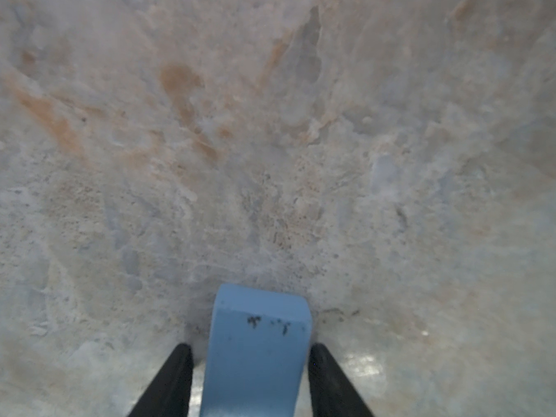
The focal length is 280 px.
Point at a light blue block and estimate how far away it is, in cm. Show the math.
Position in the image: (260, 334)
Edges: (206, 365), (300, 378)
Apparent size = sqrt((300 - 206)**2 + (378 - 365)**2) = 95 px
Real size ~ 2.8 cm
Depth = focal length * real size / apparent size = 280 * 2.8 / 95 = 8.3 cm
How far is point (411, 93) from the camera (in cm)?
8.4
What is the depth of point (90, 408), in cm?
10.2
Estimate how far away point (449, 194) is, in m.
0.089
